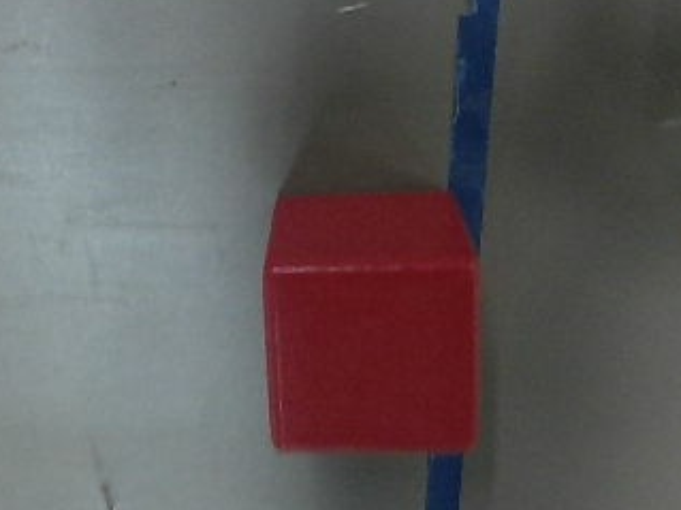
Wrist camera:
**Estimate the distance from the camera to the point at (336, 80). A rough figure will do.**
10 in

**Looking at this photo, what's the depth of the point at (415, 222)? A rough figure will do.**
10 in

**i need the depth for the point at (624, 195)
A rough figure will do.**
11 in

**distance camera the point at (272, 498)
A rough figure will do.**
12 in

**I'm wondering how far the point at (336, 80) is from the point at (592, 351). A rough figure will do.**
4 in

